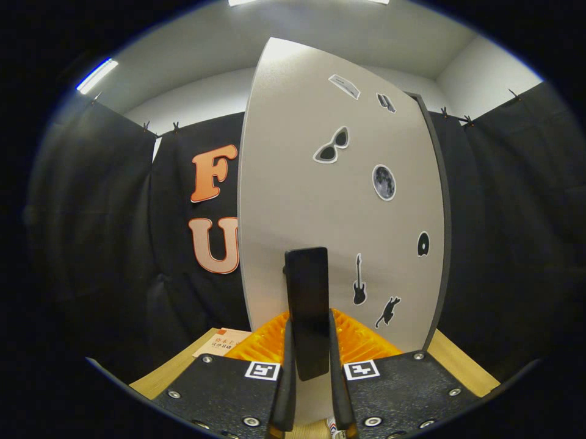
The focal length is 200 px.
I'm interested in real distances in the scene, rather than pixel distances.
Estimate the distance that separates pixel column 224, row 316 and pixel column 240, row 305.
~5.7 inches.
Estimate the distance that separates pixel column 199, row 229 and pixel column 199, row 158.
~16.1 inches.
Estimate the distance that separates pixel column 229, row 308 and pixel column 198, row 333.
~12.6 inches.
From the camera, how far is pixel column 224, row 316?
~32.9 inches.
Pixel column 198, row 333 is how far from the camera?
~32.7 inches.
